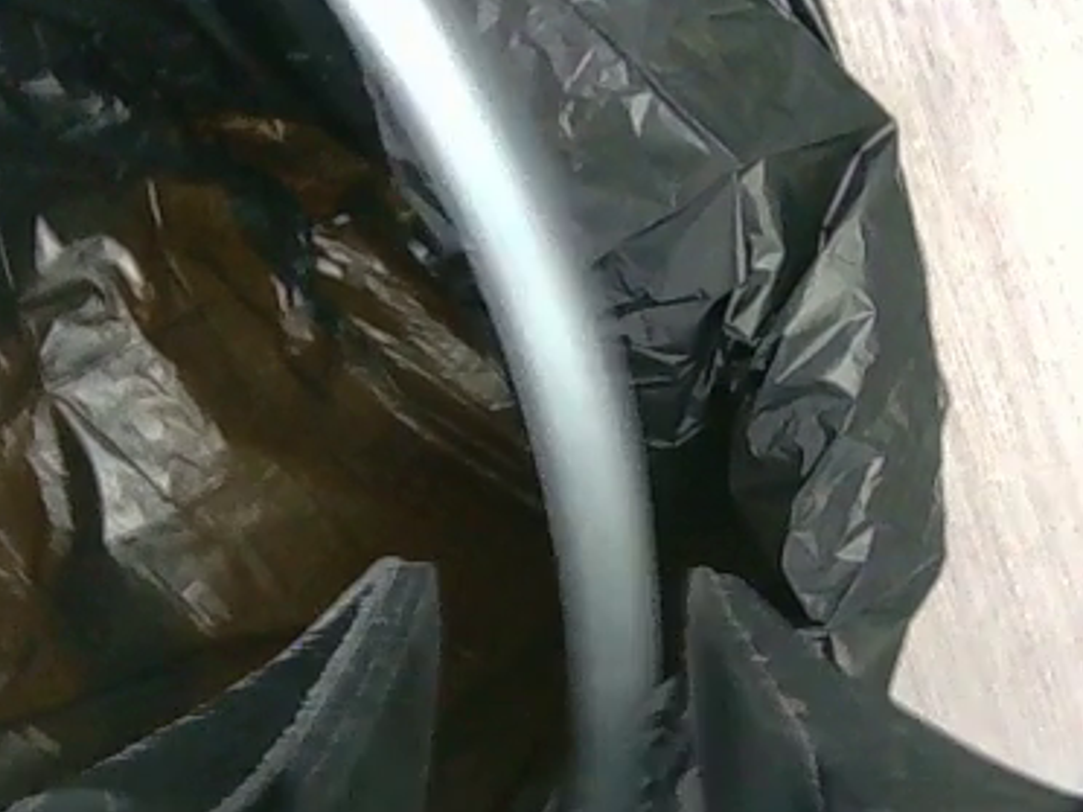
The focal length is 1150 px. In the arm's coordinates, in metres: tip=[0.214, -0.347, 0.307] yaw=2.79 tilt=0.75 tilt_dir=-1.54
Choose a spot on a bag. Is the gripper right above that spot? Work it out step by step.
Bag: pixel (112, 339)
Spot straight below the gripper: (694, 464)
Offset right in the picture ~ -0.174 m
Offset up in the picture ~ 0.014 m
Picture right, in the arm's axes = (cos(yaw), sin(yaw)) = (cos(2.79), sin(2.79)) = (-0.939, 0.344)
Picture up, in the arm's axes = (-sin(yaw), cos(yaw)) = (-0.344, -0.939)
Move = offset right * picture right + offset up * picture up = -0.174 * (-0.939, 0.344) + 0.014 * (-0.344, -0.939) = (0.159, -0.073) m
Goal = tip + move = (0.214, -0.347) + (0.159, -0.073) = (0.373, -0.420) m
Length of the move = sqrt(0.159**2 + (-0.073)**2) = 0.175 m
Lined up (within 0.02 m)? 0.175 >= 0.02, so no
